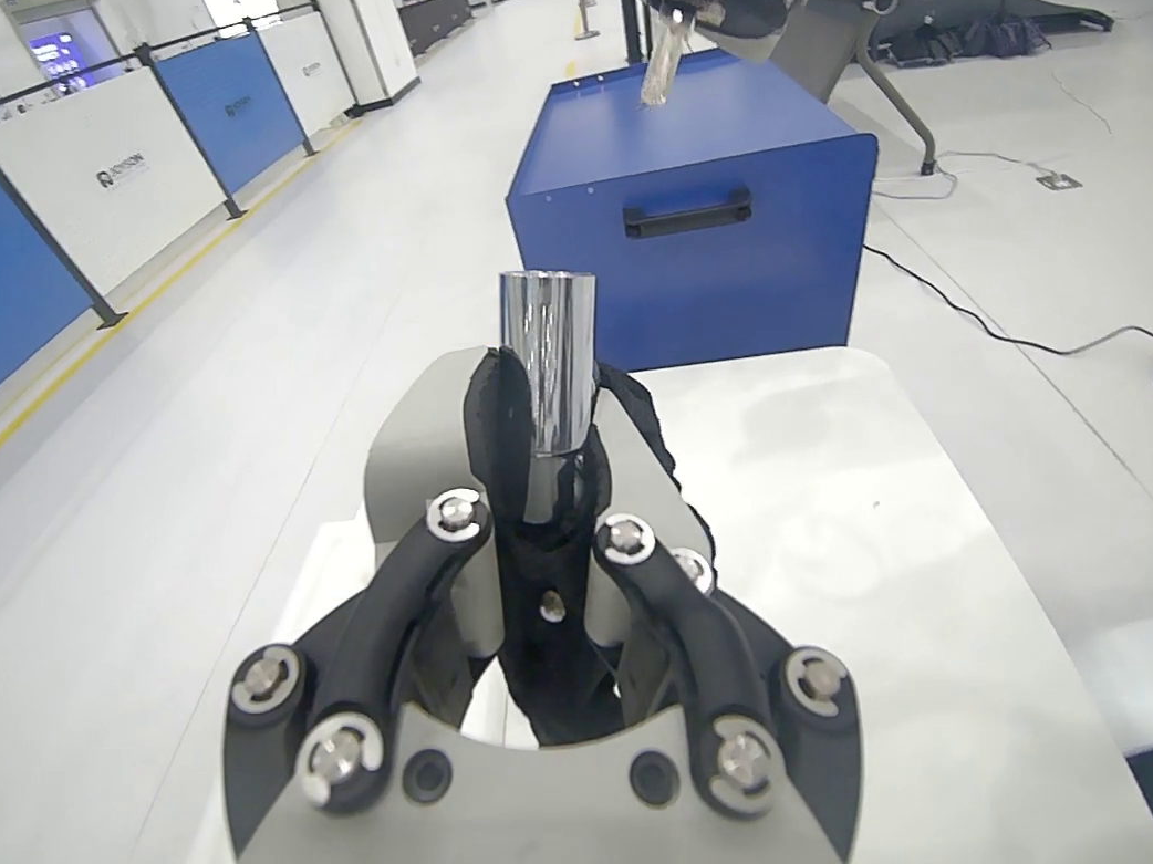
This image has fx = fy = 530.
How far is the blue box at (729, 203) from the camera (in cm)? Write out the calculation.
Real size ≈ 40.1 cm
Edge pixels: (513, 230), (871, 186)
Size in the image = √((871 − 513)² + (230 − 186)²) = 361 px
Distance from the camera = focal length × real size / size in the image = 530 × 40.1 / 361 = 58.9 cm
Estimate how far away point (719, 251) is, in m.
0.62
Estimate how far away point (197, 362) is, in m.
2.29
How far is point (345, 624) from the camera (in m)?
0.08
